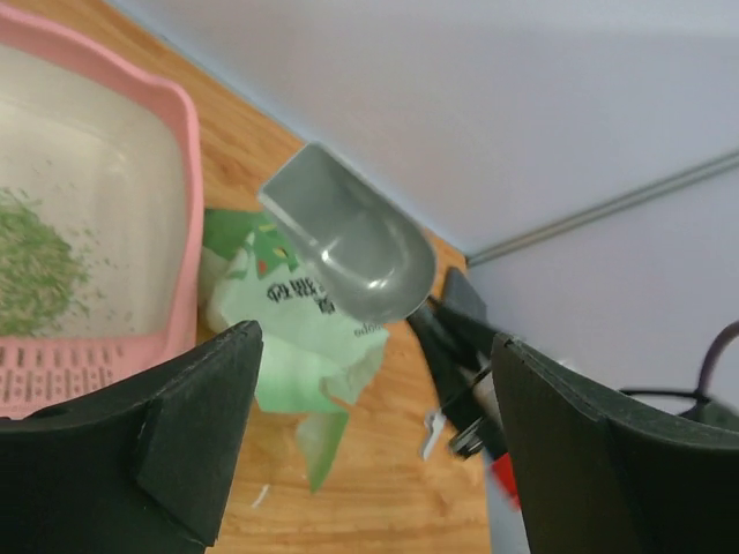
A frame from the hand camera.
[INFO] distance from camera to the point at 40,352: 36.5 cm
[INFO] distance from camera to the point at 203,242: 52.9 cm
[INFO] distance from camera to the point at 687,42: 67.9 cm
[INFO] distance from camera to the point at 489,208: 104.5 cm
[INFO] distance from camera to the point at 595,178: 94.7 cm
